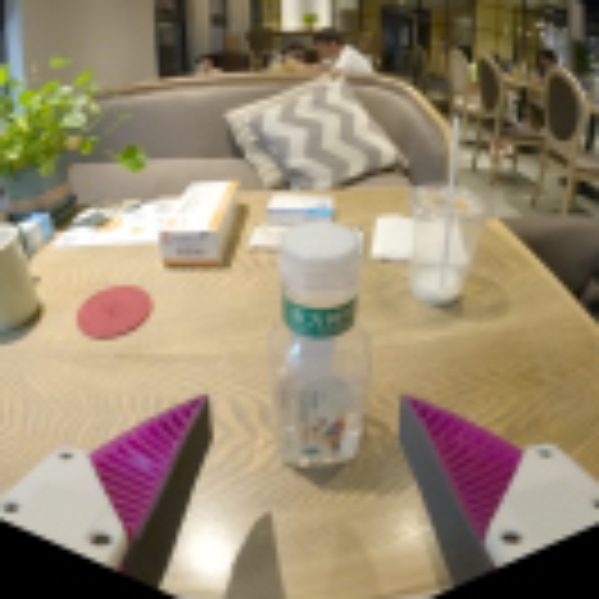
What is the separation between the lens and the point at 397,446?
0.272m

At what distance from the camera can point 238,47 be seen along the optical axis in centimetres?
476.1

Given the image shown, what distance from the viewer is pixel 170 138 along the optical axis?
1438mm

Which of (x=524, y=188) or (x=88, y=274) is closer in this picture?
(x=88, y=274)

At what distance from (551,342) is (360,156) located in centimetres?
100.8

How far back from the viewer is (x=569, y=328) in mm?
356

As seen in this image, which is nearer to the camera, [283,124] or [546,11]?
[283,124]

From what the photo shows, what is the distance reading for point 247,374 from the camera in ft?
1.096

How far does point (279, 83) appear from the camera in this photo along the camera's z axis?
4.493 feet

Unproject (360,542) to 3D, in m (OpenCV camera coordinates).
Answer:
(0.037, 0.154, 0.213)

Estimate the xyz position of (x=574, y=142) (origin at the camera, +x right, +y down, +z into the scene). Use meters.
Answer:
(1.575, -0.841, 1.727)

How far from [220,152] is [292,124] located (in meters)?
0.383

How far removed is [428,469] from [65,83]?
245.5cm

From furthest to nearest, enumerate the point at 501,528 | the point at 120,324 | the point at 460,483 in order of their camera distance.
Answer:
the point at 120,324 → the point at 460,483 → the point at 501,528

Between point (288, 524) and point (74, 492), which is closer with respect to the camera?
point (74, 492)

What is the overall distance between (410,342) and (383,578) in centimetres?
22.1

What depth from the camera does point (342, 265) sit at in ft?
0.597

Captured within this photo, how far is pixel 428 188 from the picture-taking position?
38.5 centimetres

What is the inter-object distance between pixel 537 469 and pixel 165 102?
1.647m

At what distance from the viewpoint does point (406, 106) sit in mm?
1243

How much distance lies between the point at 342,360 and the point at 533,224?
31.62 inches

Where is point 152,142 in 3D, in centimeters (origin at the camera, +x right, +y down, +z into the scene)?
(-60.5, -62.1, 144.5)

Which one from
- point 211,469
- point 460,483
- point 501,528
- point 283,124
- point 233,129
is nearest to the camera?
point 501,528
